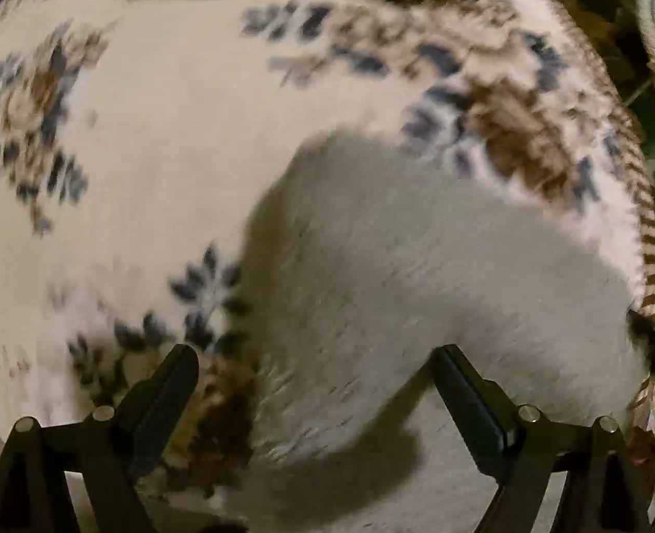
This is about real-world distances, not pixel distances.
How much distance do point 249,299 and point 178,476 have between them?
5.48 inches

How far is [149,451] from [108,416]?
0.55 inches

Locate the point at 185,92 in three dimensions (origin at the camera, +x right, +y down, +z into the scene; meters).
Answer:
(-0.101, -0.125, 0.188)

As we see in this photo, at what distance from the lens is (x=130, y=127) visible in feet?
0.58

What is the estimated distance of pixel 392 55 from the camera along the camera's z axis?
22.4 centimetres

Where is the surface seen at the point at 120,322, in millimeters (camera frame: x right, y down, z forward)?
(-130, 37, 169)

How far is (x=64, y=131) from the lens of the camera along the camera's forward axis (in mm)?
166

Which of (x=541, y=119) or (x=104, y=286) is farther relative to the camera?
(x=541, y=119)

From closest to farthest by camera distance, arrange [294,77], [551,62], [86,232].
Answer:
[86,232]
[294,77]
[551,62]

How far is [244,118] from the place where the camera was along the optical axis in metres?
0.19

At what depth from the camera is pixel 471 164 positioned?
0.22 metres

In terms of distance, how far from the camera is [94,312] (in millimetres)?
164

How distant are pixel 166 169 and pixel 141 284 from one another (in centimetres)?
7.5

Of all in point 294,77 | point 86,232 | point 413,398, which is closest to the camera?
point 413,398

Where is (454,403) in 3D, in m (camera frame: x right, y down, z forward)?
(0.042, 0.045, 0.092)

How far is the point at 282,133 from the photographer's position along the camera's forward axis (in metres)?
0.20

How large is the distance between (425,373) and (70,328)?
21.4cm

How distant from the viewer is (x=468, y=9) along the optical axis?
0.26 metres

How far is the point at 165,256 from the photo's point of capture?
0.18 meters

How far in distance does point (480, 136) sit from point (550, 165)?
9.1 centimetres

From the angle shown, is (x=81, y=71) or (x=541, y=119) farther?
(x=541, y=119)

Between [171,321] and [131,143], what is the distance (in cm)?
12.4

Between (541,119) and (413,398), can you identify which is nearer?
(413,398)
